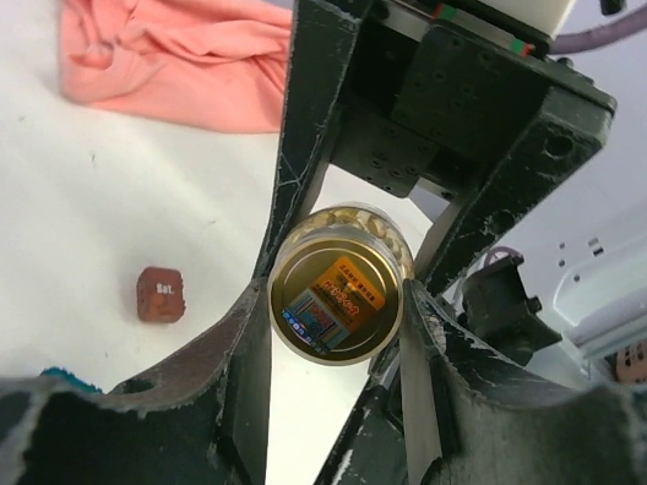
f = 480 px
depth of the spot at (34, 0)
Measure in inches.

About 18in.

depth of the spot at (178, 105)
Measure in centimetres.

About 49cm.

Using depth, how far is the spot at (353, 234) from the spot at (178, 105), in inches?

About 16in.

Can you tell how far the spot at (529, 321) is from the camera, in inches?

About 15in.

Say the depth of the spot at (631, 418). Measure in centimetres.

About 3cm.

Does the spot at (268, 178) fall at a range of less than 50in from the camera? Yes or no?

Yes.

